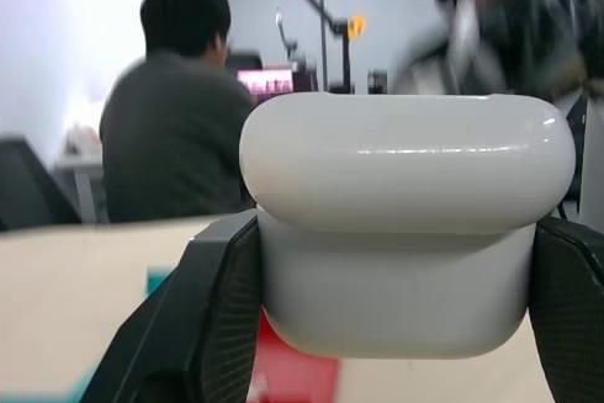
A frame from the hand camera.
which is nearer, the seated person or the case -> The case
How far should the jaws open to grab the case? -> Roughly 49 mm
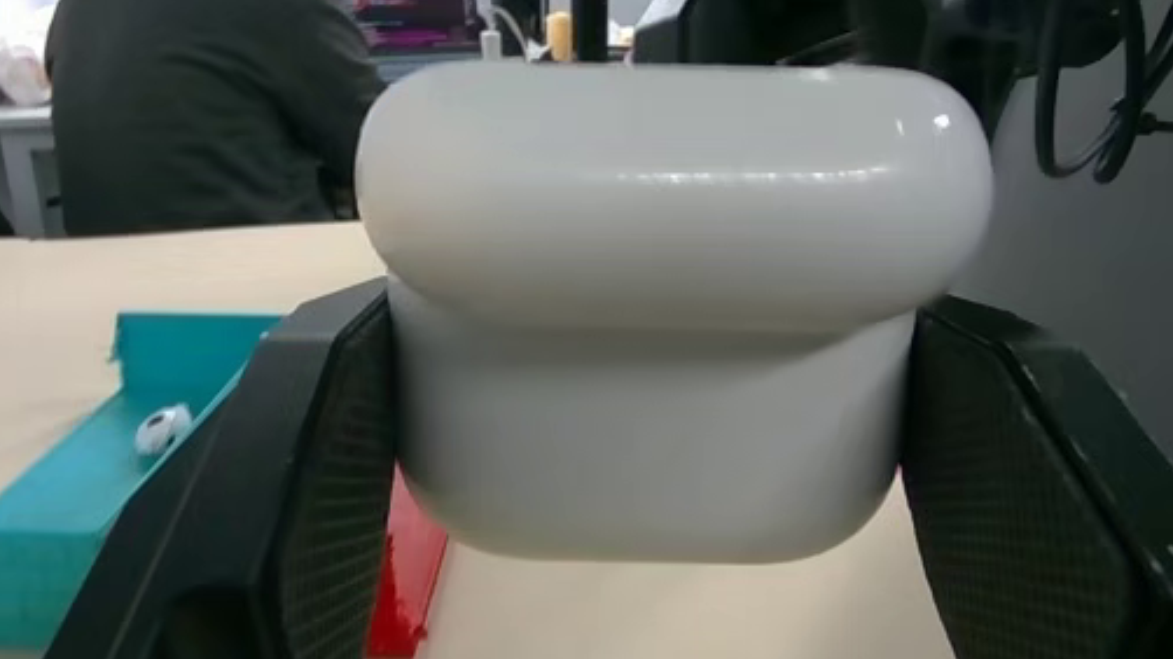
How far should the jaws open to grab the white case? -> Roughly 49 mm
